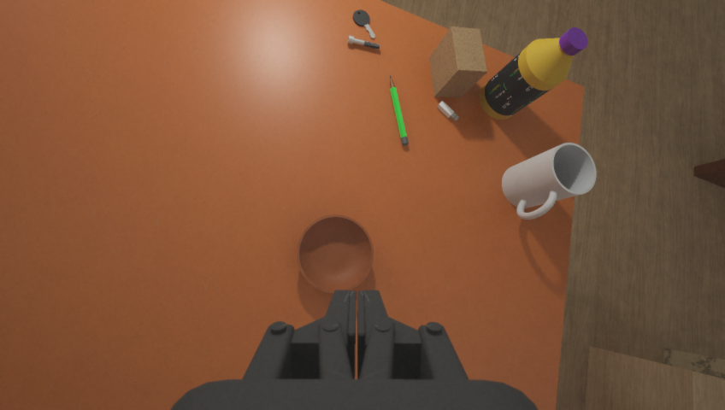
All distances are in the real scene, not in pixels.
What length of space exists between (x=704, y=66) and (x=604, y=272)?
4.913ft

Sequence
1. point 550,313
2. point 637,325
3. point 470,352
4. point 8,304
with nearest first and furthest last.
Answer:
point 8,304
point 470,352
point 550,313
point 637,325

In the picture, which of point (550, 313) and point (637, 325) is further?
point (637, 325)

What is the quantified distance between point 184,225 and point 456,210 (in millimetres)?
373

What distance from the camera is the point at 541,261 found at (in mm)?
525

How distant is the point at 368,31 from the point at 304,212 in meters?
0.304

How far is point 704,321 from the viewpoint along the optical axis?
5.224ft

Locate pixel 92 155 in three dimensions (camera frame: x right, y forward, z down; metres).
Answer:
(-0.323, 0.402, -0.059)

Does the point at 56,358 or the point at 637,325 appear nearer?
the point at 56,358

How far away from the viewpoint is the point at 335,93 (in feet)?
1.621

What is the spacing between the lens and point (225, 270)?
41.3 cm

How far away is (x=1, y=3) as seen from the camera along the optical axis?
0.409 metres

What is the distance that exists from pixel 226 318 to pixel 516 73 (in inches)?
19.74

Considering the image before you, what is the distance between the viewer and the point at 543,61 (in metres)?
0.438

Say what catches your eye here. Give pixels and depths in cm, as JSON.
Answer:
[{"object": "bolt", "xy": [362, 43], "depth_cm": 51.1}, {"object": "bottle", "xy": [531, 73], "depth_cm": 45.0}, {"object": "mug", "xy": [543, 180], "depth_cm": 45.3}, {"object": "pencil", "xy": [398, 113], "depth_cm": 50.2}, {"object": "key", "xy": [363, 20], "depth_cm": 52.5}, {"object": "plug", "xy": [447, 111], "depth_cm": 52.3}]

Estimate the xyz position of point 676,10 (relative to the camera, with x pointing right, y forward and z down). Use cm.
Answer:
(186.0, 198.8, -115.2)

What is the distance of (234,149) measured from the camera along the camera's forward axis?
17.46 inches

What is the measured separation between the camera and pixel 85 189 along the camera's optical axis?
1.290ft
